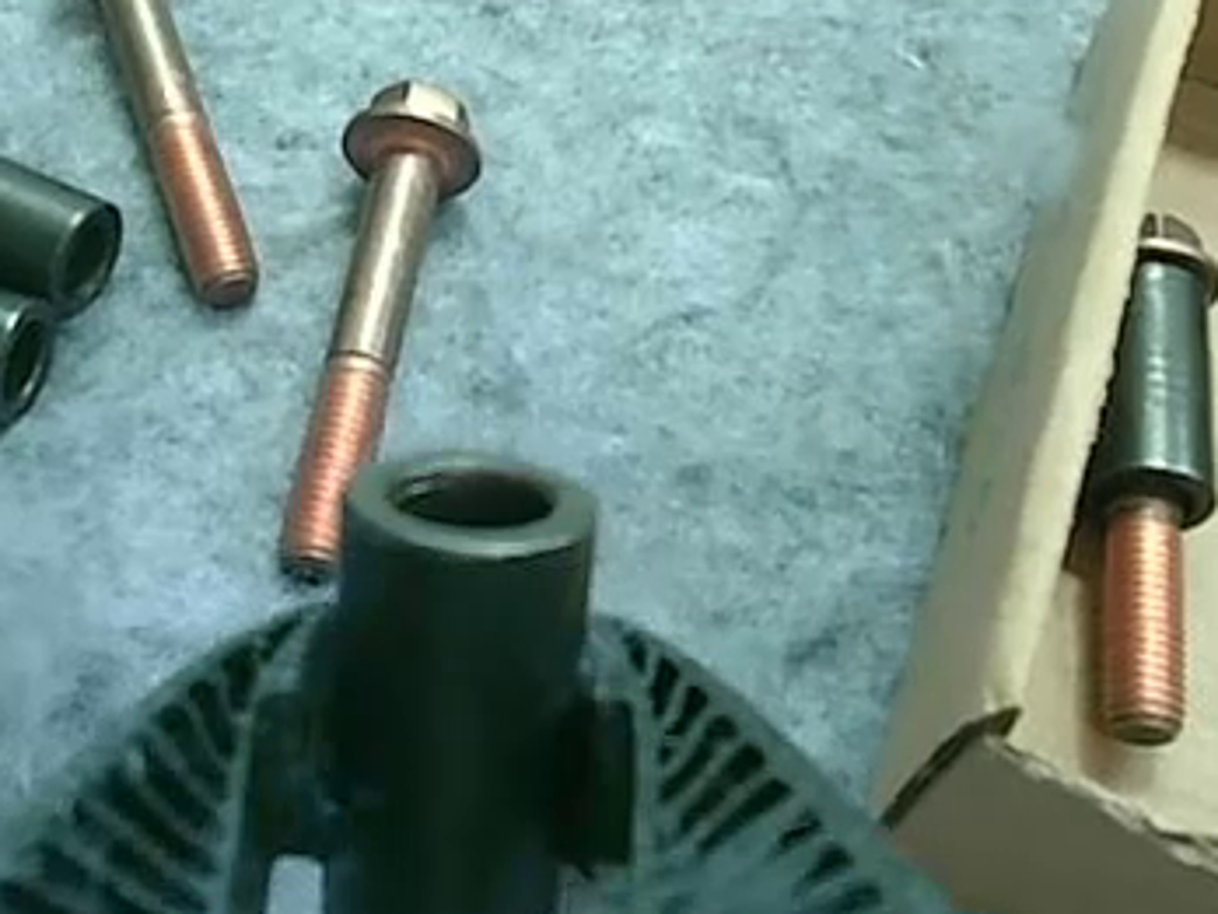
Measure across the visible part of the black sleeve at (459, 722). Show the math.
Actual span ≈ 1.9 cm
Endpoints: (313, 708), (567, 733)
Span in the image = √((567 − 313)² + (733 − 708)²) = 255 px
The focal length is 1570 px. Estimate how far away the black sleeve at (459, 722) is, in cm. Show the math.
Depth = focal length × actual span / span in the image = 1570 × 1.9 / 255 = 11.7 cm
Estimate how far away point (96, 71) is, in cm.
24.7
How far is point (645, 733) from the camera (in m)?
0.111
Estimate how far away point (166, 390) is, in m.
0.215
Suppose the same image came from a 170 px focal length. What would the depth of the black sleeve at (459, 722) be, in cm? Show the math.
Depth = focal length × actual span / span in the image = 170 × 1.9 / 255 = 1.3 cm
